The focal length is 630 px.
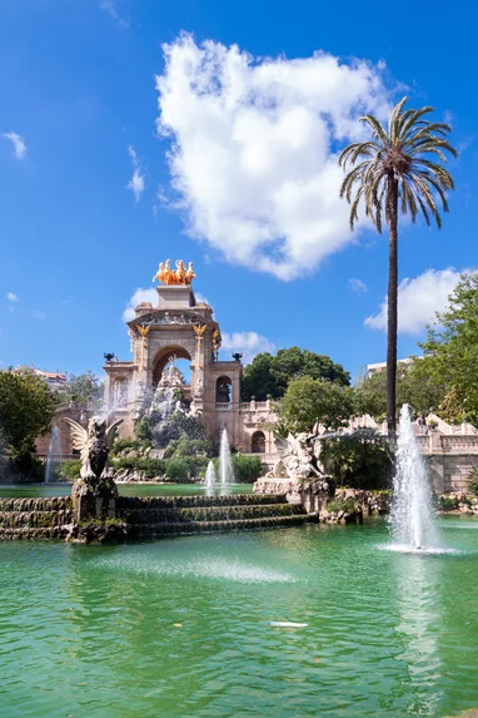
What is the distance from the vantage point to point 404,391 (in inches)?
1940

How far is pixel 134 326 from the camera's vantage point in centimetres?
6627

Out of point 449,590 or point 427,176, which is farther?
point 427,176

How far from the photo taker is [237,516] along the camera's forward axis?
2048 cm

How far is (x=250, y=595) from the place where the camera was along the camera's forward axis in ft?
34.8

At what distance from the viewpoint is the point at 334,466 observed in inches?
1032

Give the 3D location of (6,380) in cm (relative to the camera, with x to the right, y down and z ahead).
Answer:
(-1572, 145, 4240)

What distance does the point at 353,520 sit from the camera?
2231 cm

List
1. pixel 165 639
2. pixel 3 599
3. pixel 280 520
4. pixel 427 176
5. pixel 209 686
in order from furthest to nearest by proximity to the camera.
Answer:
pixel 427 176, pixel 280 520, pixel 3 599, pixel 165 639, pixel 209 686

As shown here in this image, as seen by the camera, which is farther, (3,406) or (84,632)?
(3,406)

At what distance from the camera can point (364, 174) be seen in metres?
29.3

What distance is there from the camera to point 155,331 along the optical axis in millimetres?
66156

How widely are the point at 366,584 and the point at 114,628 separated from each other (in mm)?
5123

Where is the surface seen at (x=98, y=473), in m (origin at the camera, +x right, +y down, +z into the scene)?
(-4.01, 3.25, 17.84)

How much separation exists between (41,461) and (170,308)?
24707 mm

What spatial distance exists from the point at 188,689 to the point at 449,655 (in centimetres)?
321

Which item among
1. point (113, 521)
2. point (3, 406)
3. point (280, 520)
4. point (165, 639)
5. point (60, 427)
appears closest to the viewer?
point (165, 639)

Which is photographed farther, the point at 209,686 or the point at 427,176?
the point at 427,176

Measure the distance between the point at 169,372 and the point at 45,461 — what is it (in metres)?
18.4

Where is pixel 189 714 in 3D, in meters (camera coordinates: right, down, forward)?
(-0.46, 3.32, 5.85)

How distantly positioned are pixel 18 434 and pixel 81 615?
35618mm

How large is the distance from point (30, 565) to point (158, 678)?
24.7 ft

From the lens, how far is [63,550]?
15.4 meters
